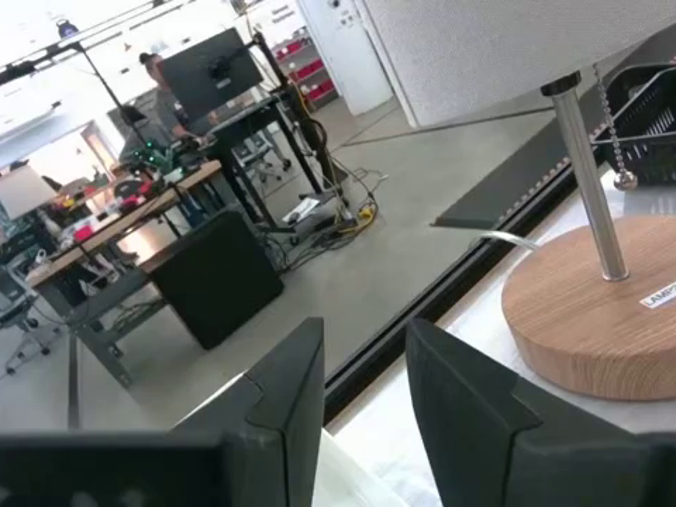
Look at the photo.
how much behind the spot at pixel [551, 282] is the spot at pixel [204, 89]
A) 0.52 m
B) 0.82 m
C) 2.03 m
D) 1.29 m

C

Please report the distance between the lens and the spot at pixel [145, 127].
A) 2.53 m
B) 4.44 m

A

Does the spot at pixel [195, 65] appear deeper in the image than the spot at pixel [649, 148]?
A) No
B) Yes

B

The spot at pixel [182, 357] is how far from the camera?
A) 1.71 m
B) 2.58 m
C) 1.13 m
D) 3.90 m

B

